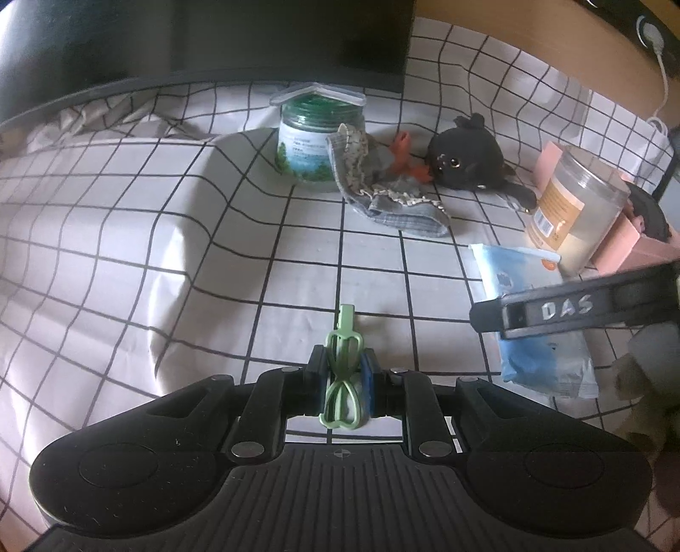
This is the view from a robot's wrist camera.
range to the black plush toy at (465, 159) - 27 cm
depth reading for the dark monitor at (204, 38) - 22 cm
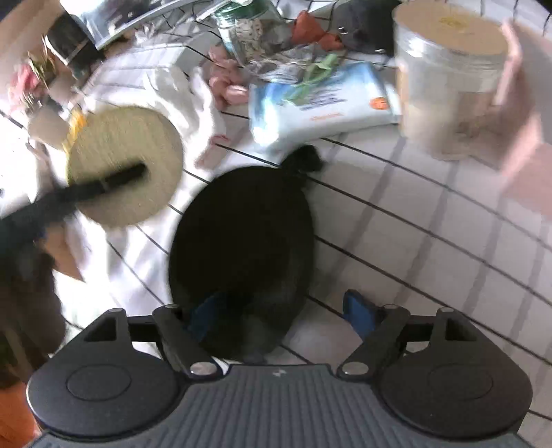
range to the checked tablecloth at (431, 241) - 15 cm
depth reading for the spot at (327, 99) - 19 cm
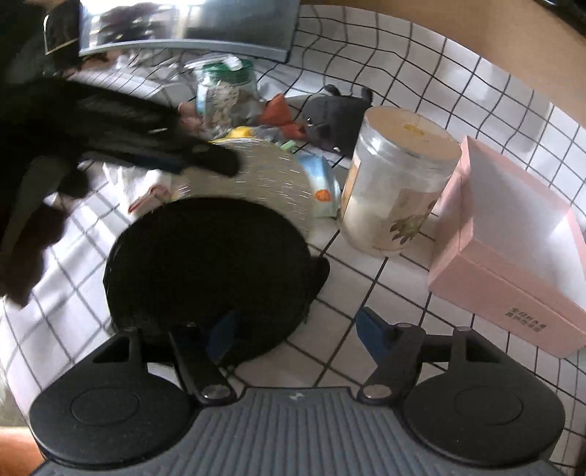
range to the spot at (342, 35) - 31 cm
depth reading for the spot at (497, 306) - 17 cm
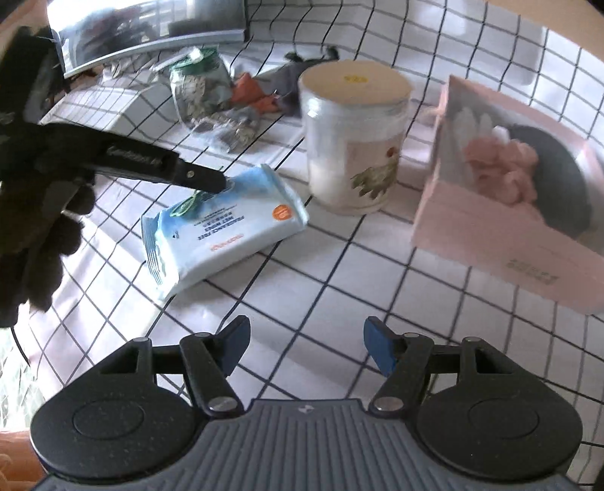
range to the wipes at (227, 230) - 20 cm
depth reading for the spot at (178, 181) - 17 cm
